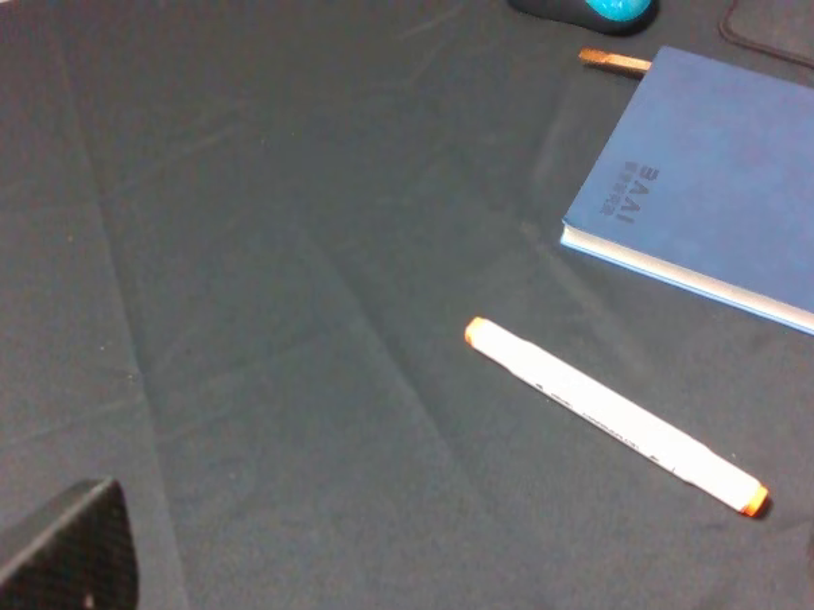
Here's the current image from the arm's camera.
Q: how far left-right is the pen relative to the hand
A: Estimate: 3 inches to the right.
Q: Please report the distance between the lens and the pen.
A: It's 15 inches away.
